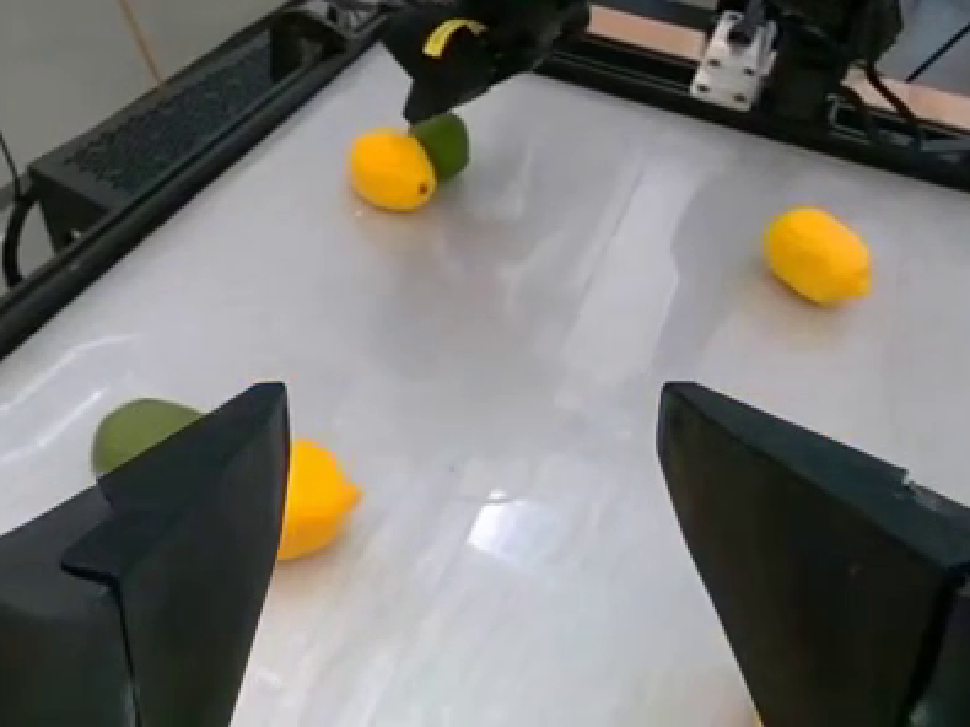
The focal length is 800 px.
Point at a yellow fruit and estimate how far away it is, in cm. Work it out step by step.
Location: (818, 256)
Endpoints: (773, 219), (862, 293)
Size in the image = √((862 - 773)² + (293 - 219)²) = 116 px
Actual size ≈ 6.8 cm
Depth = focal length · actual size / size in the image = 800 · 6.8 / 116 = 46.9 cm
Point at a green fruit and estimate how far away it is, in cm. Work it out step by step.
Location: (141, 423)
Endpoints: (91, 453), (176, 403)
Size in the image = √((176 - 91)² + (453 - 403)²) = 99 px
Actual size ≈ 4.2 cm
Depth = focal length · actual size / size in the image = 800 · 4.2 / 99 = 33.9 cm
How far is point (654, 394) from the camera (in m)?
0.44
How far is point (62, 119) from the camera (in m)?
2.11
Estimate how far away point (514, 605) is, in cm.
34.9
